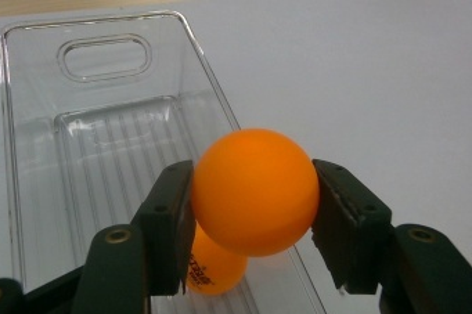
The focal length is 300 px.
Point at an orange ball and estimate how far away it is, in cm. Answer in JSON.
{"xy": [255, 191], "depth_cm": 6.9}
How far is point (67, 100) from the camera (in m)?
0.213
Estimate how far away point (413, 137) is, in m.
0.264
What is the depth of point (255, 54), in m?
0.280
